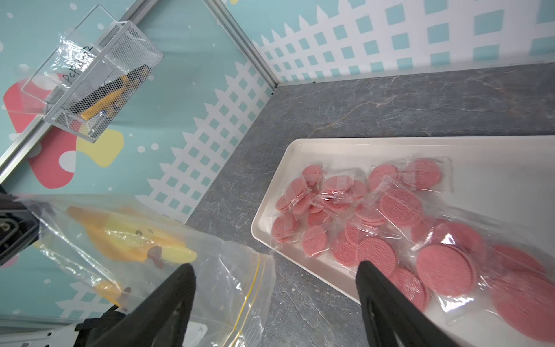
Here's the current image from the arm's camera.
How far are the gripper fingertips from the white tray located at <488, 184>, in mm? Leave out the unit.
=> 286
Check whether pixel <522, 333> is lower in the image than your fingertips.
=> yes
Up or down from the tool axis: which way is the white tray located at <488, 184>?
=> down
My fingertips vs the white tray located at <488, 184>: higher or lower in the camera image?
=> lower
